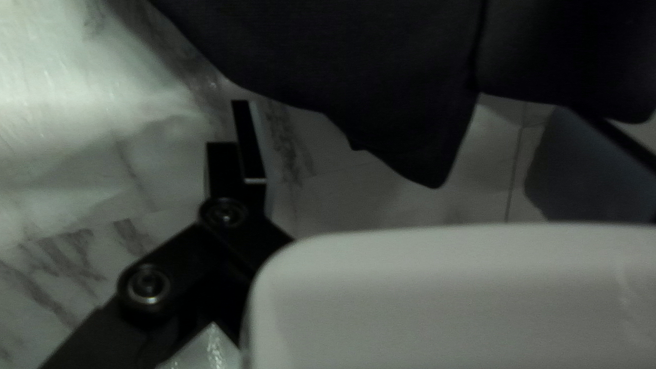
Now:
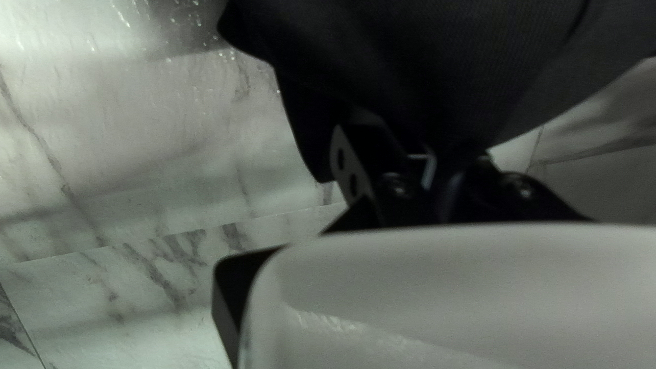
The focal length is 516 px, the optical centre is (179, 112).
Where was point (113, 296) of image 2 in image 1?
out of view
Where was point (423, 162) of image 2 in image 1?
on the gripper
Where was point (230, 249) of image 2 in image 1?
[133, 256]
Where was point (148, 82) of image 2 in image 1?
out of view
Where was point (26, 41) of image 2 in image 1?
out of view
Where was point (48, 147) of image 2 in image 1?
out of view
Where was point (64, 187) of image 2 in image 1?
out of view
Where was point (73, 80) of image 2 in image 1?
out of view
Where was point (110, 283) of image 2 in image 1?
out of view
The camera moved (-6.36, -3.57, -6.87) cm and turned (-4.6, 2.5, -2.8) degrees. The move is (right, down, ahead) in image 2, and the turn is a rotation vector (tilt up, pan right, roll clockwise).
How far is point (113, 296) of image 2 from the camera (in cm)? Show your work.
In image 1: out of view, so can't triangulate
Depth ≈ 31.3 cm
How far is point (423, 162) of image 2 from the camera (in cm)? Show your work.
In image 1: it moves with the camera, so can't triangulate
Depth ≈ 12.2 cm
